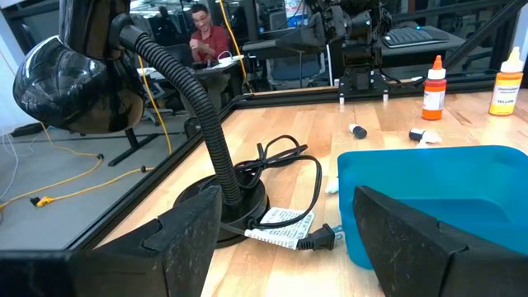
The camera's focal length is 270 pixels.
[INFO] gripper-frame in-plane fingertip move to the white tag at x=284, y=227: 0.009 meters to the right, 0.126 meters down
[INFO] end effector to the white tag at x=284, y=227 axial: 0.155 meters
